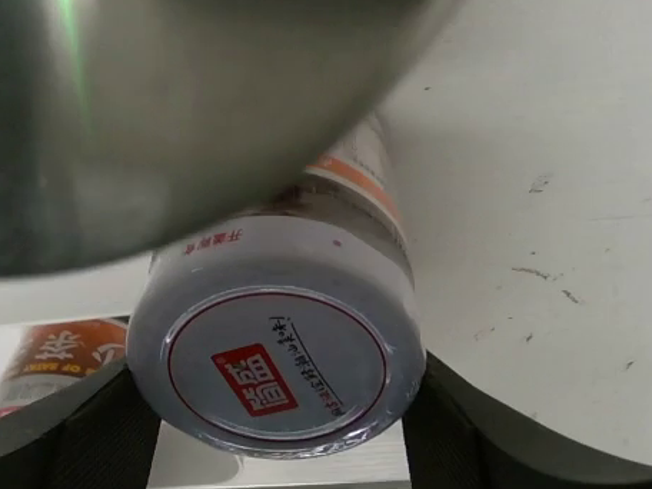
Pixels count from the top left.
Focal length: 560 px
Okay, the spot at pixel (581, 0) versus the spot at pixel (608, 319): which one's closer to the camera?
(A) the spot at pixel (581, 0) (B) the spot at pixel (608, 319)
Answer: A
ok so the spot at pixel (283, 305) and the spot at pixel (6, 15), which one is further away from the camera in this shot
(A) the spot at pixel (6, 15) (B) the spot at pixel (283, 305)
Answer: A
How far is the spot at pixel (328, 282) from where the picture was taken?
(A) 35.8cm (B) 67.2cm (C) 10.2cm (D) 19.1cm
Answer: C
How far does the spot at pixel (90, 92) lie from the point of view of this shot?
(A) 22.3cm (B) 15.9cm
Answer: B
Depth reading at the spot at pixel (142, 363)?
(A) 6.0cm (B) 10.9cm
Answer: B
